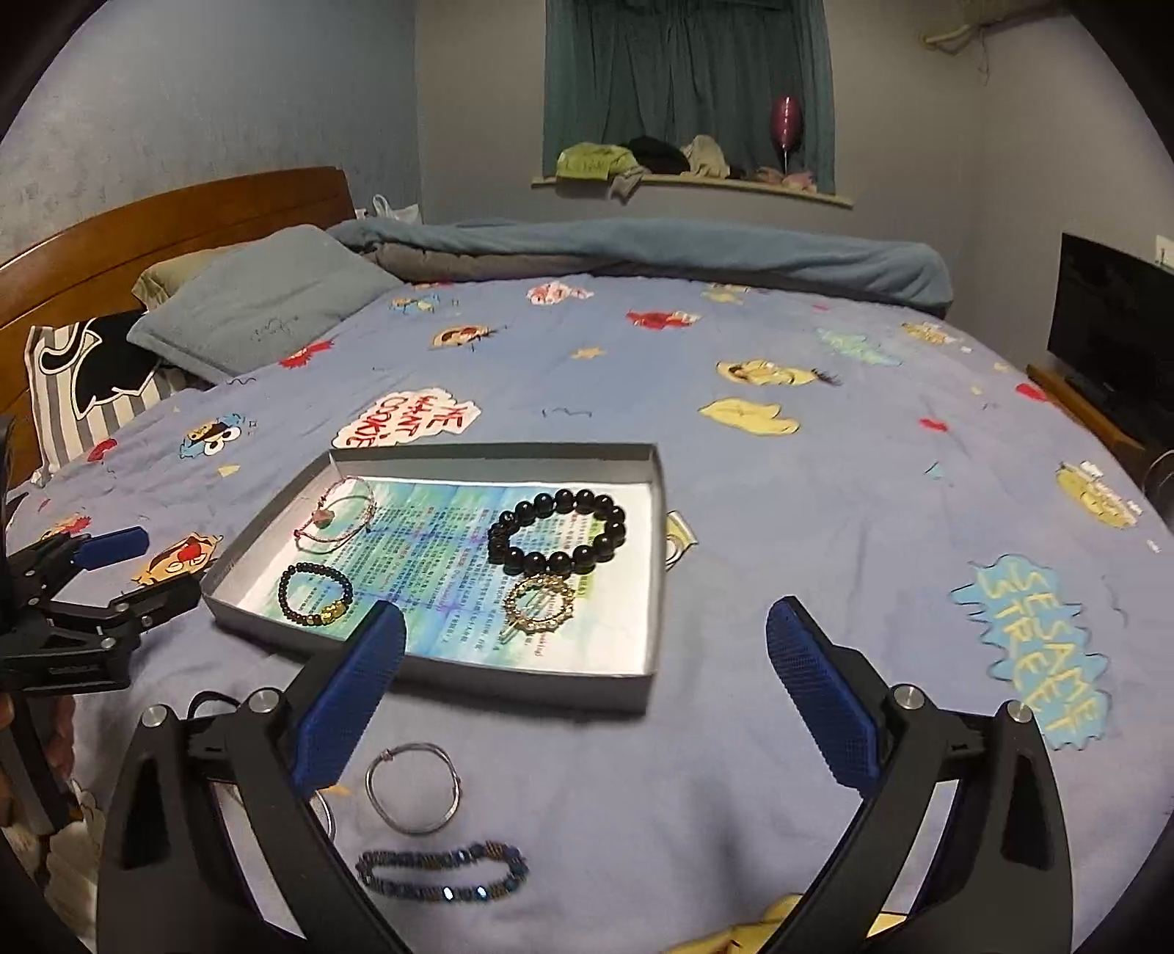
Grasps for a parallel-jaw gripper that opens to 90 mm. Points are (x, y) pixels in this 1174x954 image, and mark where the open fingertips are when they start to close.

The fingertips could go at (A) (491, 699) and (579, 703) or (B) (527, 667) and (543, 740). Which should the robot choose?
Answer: B

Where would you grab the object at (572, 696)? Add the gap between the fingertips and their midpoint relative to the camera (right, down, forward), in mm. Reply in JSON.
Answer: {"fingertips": [[536, 659], [564, 751]], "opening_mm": 52, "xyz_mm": [-14, 100, 187]}

